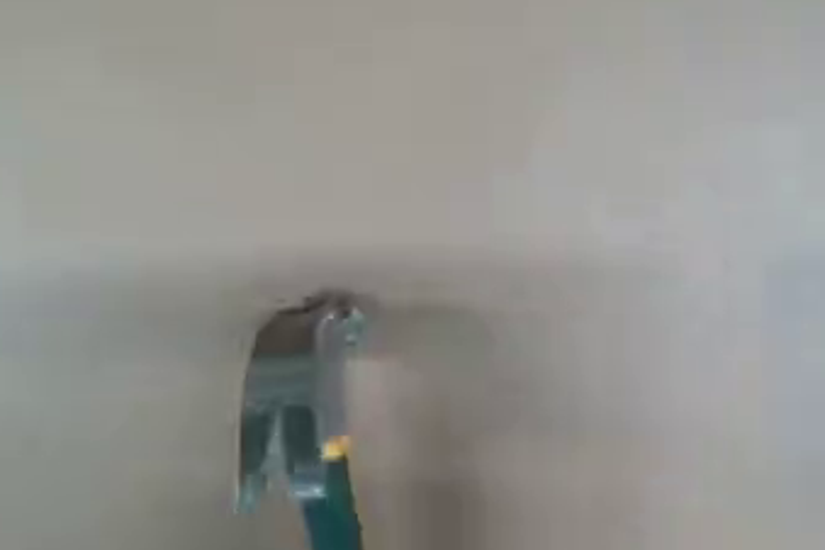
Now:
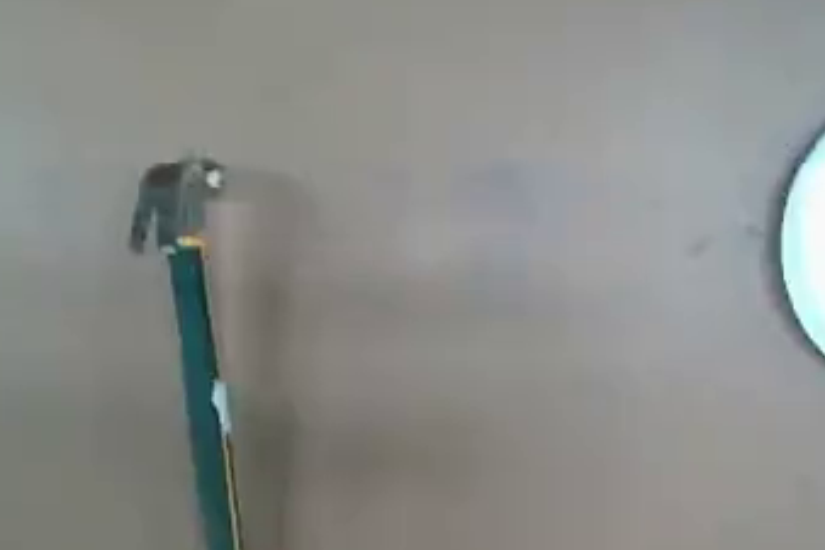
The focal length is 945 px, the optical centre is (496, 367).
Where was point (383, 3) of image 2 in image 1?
[610, 19]
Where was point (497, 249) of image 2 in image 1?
[815, 399]
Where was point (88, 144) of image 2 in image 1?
[150, 280]
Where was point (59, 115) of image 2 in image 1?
[101, 238]
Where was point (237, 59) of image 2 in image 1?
[377, 127]
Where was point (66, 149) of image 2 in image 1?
[116, 290]
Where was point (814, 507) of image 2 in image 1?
out of view
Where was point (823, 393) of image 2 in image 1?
out of view
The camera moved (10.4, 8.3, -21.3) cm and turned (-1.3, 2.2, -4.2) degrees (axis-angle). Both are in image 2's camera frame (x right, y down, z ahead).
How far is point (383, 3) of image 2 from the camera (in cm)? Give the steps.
In image 1: (610, 19)
Lens distortion: small
Without the rotation = (610, 19) rotated by (1.3, -2.2, 4.2) degrees = (600, 4)
Shift in x = 600 − 383 = 217 px
Pixels from centre = 600 − 496 = 104 px
Depth = (focal length × move right − pixels from centre × move ahead) / shift = (945 × 10.4 − 104 × (-21.3)) / 217 = (9828 − (-2215.2)) / 217 = 12043.2 / 217 = 55.5 cm
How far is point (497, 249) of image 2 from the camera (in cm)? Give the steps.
In image 1: (815, 399)
Lens distortion: small
Without the rotation = (815, 399) rotated by (1.3, -2.2, 4.2) degrees = (773, 399)
Shift in x = 773 − 497 = 276 px
Pixels from centre = 773 − 496 = 277 px
Depth = (focal length × move right − pixels from centre × move ahead) / shift = (945 × 10.4 − 277 × (-21.3)) / 276 = (9828 − (-5900.1)) / 276 = 15728.1 / 276 = 57.0 cm
